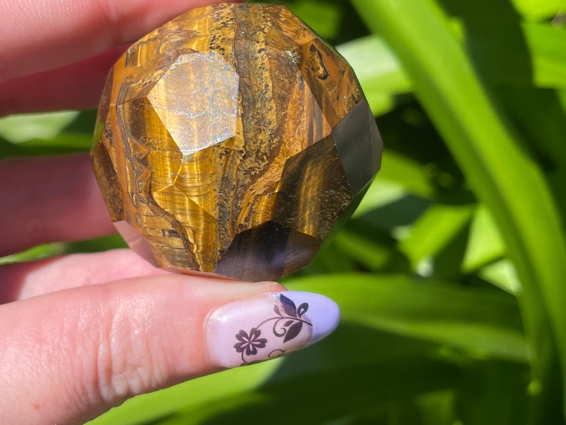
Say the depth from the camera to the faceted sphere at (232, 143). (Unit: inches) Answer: 6.7 inches
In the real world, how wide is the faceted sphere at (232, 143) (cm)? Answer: 4.9 centimeters
